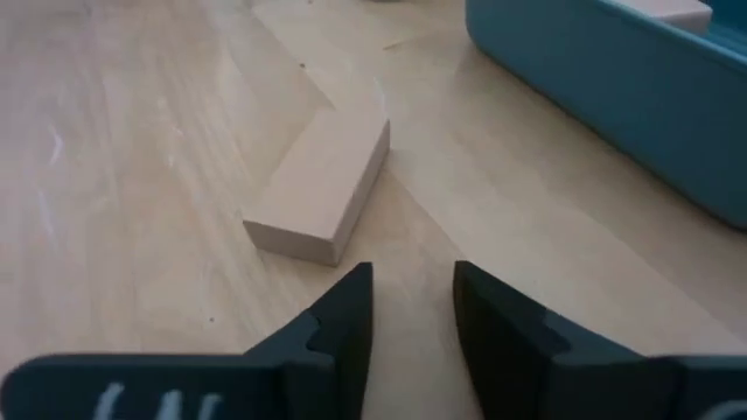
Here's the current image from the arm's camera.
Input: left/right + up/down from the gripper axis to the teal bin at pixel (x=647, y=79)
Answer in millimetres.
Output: right 74 millimetres, up 53 millimetres
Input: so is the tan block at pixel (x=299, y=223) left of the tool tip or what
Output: yes
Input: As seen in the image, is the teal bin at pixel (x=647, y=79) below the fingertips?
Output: no
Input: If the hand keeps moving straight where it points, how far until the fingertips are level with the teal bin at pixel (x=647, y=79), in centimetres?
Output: 2.6 centimetres
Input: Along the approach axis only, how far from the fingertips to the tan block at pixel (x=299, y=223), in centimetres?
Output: 0.5 centimetres
